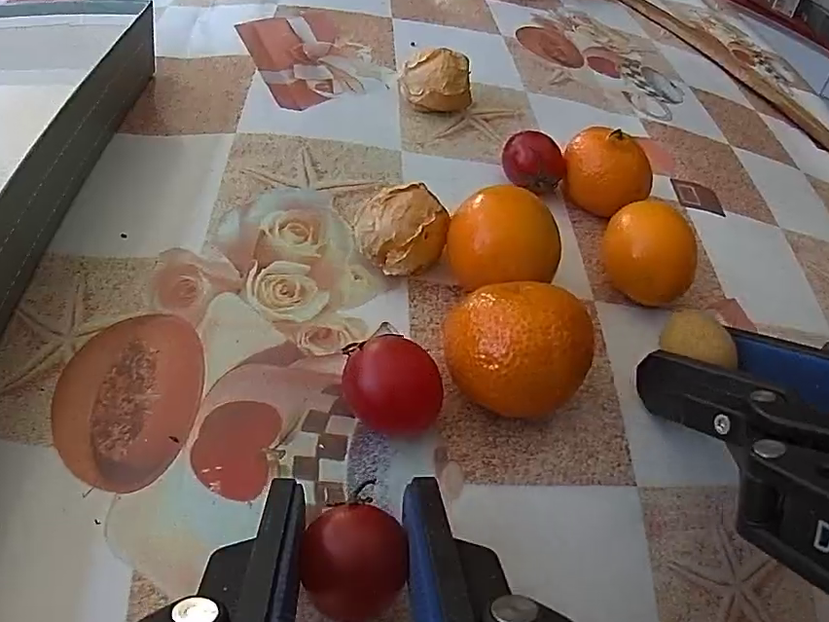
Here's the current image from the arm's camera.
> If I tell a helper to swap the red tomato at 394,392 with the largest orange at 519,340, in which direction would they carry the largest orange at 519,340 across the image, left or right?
Left.
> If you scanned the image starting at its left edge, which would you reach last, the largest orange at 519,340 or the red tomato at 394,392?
The largest orange.
